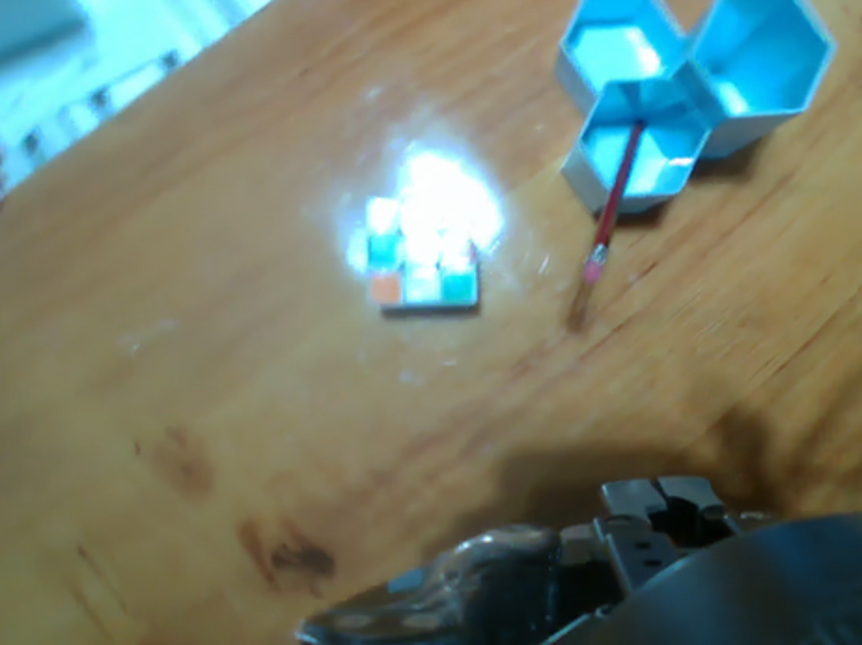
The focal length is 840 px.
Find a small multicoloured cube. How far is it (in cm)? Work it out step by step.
Pixel: (424, 265)
Endpoints: (367, 255), (474, 252)
Size in pixels = √((474 - 367)² + (255 - 252)²) = 107 px
Real size ≈ 5.3 cm
Depth = focal length × real size / size in pixels = 840 × 5.3 / 107 = 41.6 cm
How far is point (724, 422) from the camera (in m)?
0.489
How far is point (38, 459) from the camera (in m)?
0.469
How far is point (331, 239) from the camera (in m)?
0.477
